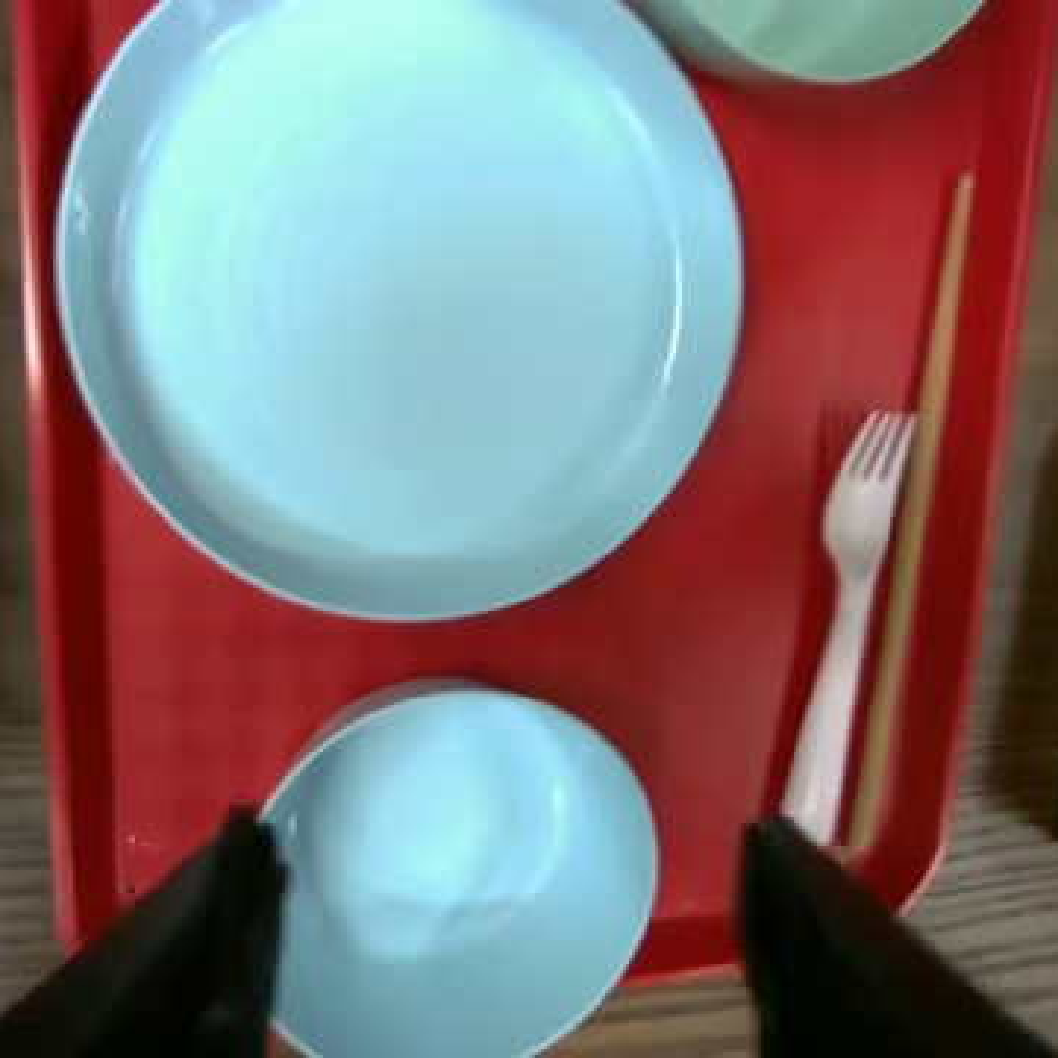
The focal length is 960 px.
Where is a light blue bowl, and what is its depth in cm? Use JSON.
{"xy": [462, 821], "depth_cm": 30.9}
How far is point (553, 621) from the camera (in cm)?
30.6
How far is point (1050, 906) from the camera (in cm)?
38.8
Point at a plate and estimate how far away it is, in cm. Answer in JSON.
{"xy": [398, 233], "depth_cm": 27.0}
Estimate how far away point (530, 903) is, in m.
0.316
